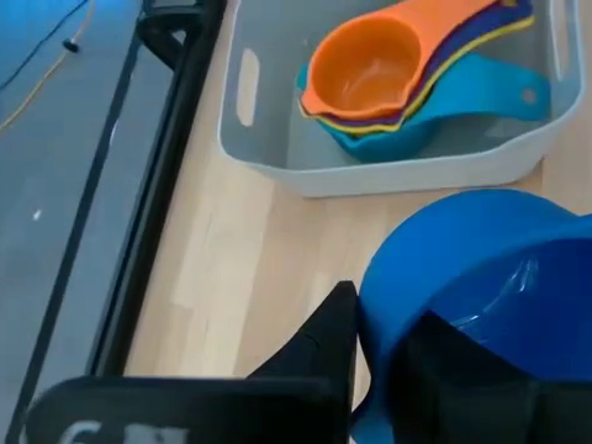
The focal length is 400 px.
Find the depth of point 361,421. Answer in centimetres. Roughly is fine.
8 cm
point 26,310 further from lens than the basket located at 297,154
yep
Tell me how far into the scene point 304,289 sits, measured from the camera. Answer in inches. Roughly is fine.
11 in
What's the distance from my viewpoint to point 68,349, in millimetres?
1572 mm
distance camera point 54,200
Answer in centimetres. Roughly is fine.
187 cm
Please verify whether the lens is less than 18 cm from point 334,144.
nope
